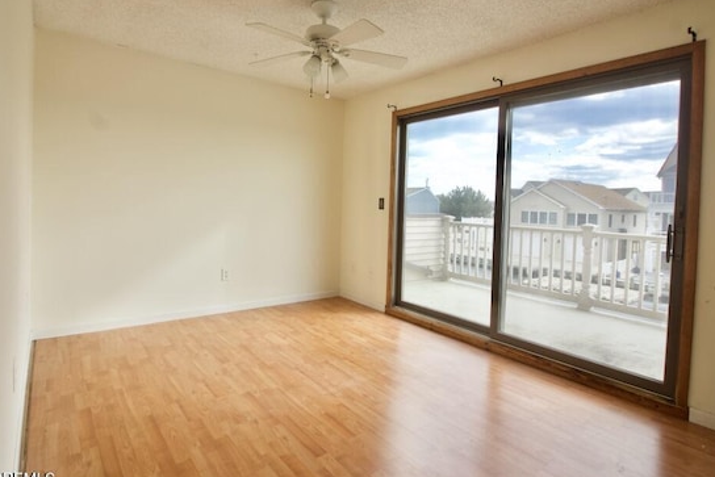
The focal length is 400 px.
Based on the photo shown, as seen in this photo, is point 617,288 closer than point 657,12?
No

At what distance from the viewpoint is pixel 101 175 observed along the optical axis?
136 inches

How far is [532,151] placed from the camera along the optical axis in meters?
3.35

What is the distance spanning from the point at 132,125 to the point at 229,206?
3.92 ft

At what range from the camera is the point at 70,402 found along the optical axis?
235cm

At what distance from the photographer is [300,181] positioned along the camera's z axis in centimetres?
478

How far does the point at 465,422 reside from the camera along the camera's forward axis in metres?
2.37

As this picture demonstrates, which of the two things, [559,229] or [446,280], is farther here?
[446,280]

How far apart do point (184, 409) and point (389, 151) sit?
3226 mm

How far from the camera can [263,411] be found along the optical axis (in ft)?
7.78

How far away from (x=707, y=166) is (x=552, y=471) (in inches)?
76.8

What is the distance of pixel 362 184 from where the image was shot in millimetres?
4890

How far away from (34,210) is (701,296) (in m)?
4.76

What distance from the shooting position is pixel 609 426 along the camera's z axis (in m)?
2.41

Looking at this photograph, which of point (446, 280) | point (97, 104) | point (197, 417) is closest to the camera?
point (197, 417)

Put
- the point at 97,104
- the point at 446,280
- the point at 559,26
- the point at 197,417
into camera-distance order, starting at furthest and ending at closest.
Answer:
the point at 446,280, the point at 97,104, the point at 559,26, the point at 197,417

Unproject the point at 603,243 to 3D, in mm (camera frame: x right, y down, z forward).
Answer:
(2213, 42, 3687)

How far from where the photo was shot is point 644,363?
294 cm

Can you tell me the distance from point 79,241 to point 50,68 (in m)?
1.44

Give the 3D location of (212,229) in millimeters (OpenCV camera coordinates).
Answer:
(-1529, -100, 4140)

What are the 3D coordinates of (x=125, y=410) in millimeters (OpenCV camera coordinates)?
(-1347, 996, 2306)

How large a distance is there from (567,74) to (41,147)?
418cm

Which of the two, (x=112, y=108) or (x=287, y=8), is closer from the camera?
(x=287, y=8)
